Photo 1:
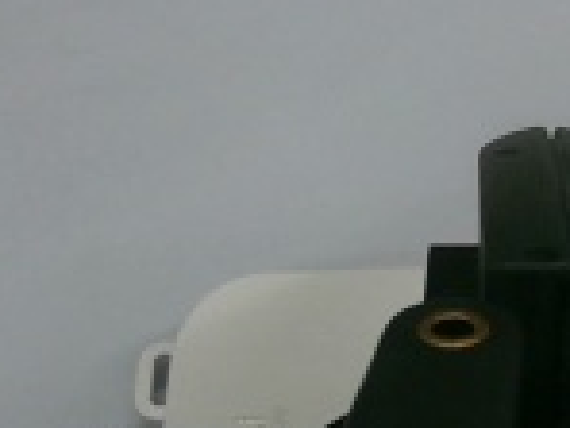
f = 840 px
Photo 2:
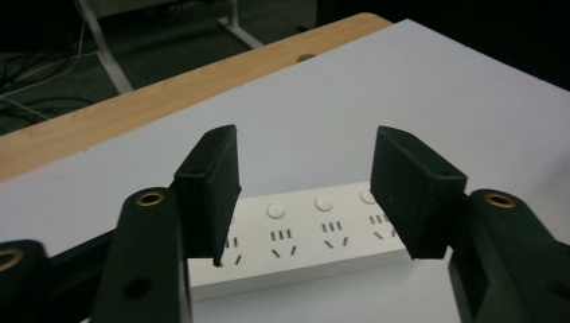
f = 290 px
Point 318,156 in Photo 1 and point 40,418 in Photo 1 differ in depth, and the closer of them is point 40,418 in Photo 1.
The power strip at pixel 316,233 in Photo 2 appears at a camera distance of 23.4 cm.
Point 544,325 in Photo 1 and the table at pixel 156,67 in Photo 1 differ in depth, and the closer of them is point 544,325 in Photo 1.
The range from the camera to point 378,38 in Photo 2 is 52.0 cm.
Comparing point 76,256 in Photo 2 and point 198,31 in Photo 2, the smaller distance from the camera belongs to point 76,256 in Photo 2.
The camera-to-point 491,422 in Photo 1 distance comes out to 6.3 cm.
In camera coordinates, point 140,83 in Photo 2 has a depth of 145.8 cm.
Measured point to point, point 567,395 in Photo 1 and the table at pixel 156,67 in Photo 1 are 17.0 cm apart.
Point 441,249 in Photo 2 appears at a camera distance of 8.4 cm.
